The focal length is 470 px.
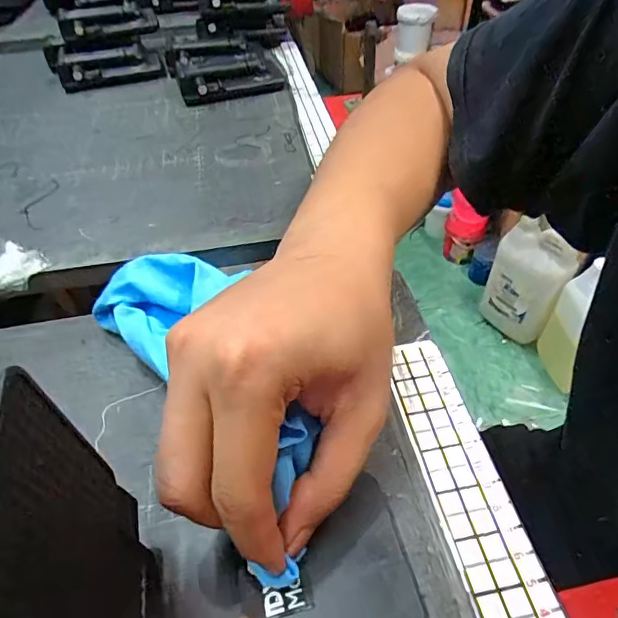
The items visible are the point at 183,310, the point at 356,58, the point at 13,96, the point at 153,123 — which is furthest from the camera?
the point at 356,58

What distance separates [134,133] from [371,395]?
37.6 cm

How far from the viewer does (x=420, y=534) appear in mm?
195

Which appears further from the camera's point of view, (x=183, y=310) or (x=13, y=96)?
(x=13, y=96)

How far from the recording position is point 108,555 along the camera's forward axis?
6.60 inches

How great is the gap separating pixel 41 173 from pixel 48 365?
21.2 cm

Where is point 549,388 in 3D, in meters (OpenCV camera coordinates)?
(0.603, 0.201, 1.182)

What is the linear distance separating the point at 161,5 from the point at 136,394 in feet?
2.219

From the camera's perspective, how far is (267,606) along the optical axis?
17.3 centimetres

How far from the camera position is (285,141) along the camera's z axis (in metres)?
0.421

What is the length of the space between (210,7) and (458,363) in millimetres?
992

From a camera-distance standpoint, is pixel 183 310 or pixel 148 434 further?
pixel 183 310

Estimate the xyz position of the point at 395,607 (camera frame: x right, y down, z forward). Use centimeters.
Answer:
(3.2, 11.0, 17.2)

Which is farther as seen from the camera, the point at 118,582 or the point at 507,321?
the point at 507,321

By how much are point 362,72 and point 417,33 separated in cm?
98.3

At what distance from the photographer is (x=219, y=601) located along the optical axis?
6.83 inches

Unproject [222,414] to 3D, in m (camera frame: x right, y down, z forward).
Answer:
(-0.027, 0.033, 0.149)

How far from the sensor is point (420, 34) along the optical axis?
1.498 metres

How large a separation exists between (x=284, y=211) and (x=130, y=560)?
245mm

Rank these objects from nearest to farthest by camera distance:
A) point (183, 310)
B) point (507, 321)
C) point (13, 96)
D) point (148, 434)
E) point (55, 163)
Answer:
point (148, 434) → point (183, 310) → point (55, 163) → point (13, 96) → point (507, 321)

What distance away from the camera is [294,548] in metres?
0.174

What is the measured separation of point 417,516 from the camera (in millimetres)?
199

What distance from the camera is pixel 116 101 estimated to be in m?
0.494
